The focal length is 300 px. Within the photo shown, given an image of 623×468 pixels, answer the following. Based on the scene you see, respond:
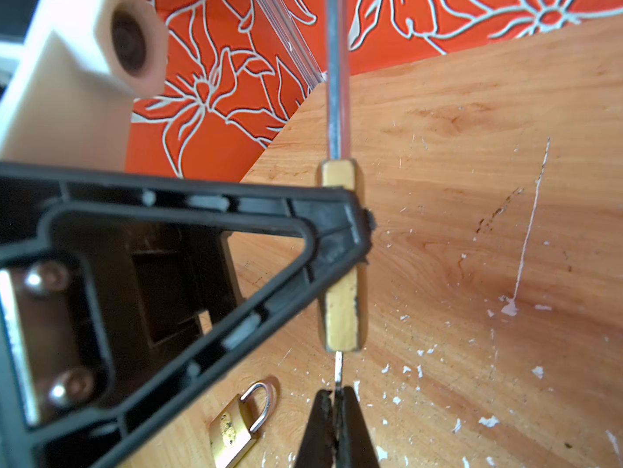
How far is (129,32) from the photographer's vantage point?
0.372 ft

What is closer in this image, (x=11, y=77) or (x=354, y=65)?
(x=11, y=77)

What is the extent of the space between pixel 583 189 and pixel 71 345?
327mm

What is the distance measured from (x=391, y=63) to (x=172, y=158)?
480 millimetres

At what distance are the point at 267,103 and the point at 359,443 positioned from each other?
2.438 feet

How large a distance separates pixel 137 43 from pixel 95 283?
91 mm

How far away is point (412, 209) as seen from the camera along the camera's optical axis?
32.6 centimetres

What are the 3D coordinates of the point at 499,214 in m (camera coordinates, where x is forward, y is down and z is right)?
(0.261, -0.017, 0.176)

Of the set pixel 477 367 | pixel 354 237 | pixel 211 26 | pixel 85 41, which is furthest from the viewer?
pixel 211 26

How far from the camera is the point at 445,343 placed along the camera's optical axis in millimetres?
228

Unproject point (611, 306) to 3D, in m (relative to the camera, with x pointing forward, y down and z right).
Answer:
(0.178, 0.045, 0.198)

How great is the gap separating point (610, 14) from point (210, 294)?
52.4cm

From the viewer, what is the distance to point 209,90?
639mm

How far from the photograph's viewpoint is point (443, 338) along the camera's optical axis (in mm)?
230

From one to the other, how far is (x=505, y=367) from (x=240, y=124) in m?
0.662

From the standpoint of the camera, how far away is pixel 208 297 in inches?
5.34

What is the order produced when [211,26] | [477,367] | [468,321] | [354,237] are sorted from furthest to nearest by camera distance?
[211,26] > [468,321] > [477,367] > [354,237]

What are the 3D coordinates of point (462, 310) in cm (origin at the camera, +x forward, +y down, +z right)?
(23.4, 5.9, 12.5)

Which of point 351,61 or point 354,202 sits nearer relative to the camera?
point 354,202

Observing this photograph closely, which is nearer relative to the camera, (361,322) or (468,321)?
(361,322)

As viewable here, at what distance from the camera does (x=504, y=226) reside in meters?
0.251

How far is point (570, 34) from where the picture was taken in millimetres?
334

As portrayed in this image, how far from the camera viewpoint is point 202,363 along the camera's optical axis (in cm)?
6.6
